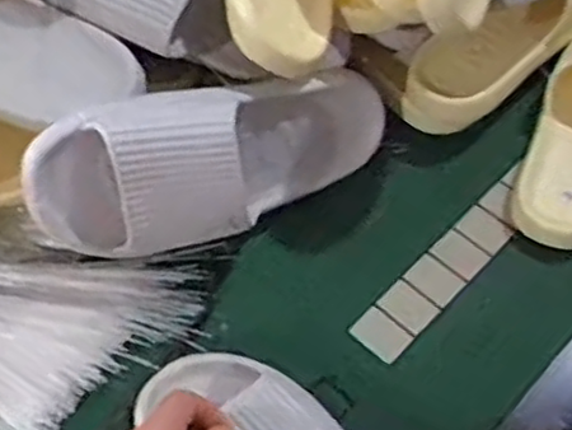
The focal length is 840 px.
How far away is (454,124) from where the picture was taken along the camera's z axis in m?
0.68

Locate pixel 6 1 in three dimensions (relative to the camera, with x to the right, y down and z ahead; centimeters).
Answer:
(-19.9, -15.2, 60.9)

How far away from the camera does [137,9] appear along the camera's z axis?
1.973 feet

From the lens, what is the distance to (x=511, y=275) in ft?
2.10

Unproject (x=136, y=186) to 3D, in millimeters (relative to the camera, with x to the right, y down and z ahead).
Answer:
(-98, -19, 555)

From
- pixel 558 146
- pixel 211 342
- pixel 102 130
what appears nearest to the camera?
pixel 102 130

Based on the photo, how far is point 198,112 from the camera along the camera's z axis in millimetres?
565

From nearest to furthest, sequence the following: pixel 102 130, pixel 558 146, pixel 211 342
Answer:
pixel 102 130
pixel 211 342
pixel 558 146

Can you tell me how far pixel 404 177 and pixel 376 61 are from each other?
0.10m

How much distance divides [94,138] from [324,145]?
0.602 feet

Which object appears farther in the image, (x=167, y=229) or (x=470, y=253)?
(x=470, y=253)

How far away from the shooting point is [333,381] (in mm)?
601

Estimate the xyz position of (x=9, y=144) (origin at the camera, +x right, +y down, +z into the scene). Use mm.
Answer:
(-200, -51, 615)

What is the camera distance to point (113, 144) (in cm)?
54.5

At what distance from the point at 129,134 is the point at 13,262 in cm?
15.7

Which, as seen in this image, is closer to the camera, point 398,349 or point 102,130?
point 102,130

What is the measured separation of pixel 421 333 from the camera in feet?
2.01

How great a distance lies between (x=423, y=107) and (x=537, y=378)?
23.3cm

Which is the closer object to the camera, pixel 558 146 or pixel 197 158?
pixel 197 158

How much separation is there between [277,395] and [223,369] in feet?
0.14

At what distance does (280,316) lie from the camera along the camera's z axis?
2.068ft

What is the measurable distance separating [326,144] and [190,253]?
13.4cm

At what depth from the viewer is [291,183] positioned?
25.57 inches
